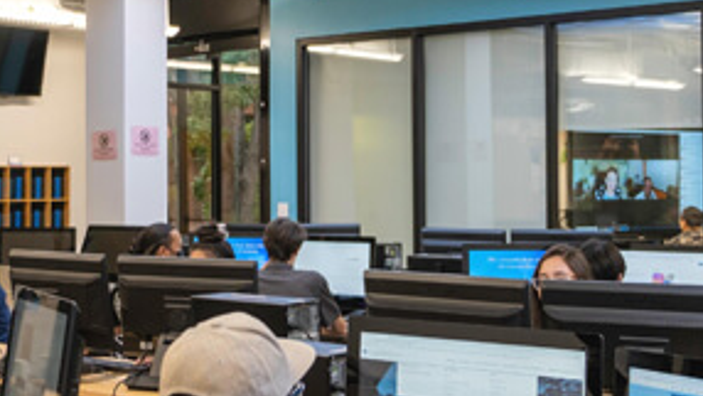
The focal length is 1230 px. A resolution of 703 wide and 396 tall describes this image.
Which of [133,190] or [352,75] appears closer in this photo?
[133,190]

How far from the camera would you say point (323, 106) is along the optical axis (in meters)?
12.1

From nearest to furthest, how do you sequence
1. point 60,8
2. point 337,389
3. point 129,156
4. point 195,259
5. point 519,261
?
point 337,389 → point 195,259 → point 519,261 → point 129,156 → point 60,8

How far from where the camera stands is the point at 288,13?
1235 cm

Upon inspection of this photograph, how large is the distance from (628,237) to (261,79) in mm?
4351

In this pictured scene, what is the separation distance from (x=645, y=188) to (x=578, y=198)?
58 centimetres

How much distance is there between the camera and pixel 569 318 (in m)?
3.47

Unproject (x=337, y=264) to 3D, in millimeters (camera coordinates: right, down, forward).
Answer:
(-80, 375, 6968)

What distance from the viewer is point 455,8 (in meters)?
11.2

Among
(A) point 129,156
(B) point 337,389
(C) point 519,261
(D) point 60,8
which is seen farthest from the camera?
(D) point 60,8

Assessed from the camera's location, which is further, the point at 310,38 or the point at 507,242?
the point at 310,38

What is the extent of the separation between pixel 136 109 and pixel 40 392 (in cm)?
627

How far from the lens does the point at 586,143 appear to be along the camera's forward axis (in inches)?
412

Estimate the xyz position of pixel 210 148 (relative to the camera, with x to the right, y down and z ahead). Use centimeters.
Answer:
(-163, -56, 1408)

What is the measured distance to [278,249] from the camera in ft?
19.4

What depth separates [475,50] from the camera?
11.1 metres

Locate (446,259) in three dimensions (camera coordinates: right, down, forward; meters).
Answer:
(0.49, 0.32, 6.52)

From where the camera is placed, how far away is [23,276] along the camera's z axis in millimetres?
4977

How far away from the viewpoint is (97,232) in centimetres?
753

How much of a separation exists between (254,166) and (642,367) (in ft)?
37.4

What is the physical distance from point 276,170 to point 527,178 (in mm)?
2778

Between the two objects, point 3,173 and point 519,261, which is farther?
point 3,173

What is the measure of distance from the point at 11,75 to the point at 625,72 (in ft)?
20.6
